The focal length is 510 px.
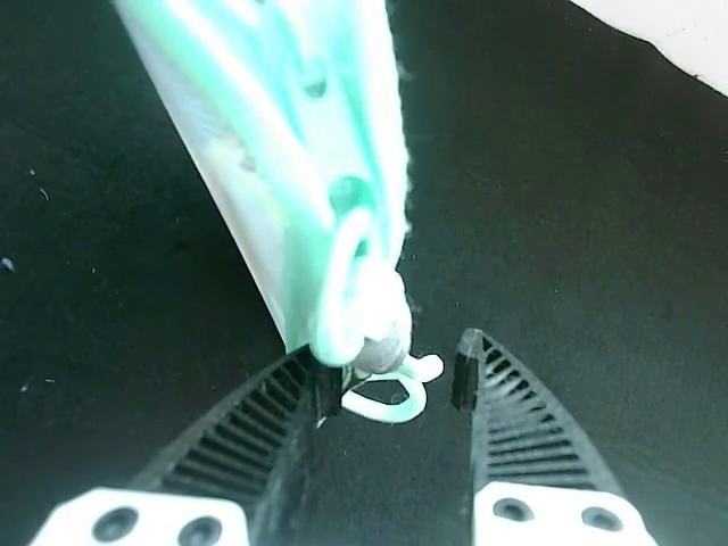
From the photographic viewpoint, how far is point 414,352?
27.1cm

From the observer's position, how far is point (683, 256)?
1.112 ft

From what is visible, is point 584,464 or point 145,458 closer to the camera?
point 584,464

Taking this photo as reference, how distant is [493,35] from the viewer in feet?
1.204

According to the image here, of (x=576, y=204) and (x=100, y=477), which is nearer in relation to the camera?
(x=100, y=477)

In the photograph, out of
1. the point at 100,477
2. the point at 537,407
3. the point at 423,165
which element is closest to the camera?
the point at 537,407

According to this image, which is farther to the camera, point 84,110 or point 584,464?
point 84,110

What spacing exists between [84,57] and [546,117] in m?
0.286

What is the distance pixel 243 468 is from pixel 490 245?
24.1 cm

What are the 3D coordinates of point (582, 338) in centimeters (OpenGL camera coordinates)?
(12.0, -3.8, -29.9)

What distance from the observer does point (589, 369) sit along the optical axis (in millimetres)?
293

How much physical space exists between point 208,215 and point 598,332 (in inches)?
9.09

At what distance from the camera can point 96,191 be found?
10.22 inches

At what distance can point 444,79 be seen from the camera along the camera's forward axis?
1.121ft

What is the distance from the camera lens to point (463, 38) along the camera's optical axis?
359 millimetres

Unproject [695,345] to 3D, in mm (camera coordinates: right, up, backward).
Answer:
(196, -44, -316)

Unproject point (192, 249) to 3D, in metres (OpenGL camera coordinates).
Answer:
(-0.094, 0.012, -0.262)

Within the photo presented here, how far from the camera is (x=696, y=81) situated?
16.01 inches

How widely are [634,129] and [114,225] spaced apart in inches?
13.57

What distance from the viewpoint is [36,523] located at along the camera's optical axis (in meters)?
0.207

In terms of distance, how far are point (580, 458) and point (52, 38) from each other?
0.331 m

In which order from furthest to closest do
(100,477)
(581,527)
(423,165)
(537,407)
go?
(423,165) > (100,477) > (537,407) > (581,527)

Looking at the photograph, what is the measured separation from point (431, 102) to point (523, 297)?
0.452 ft
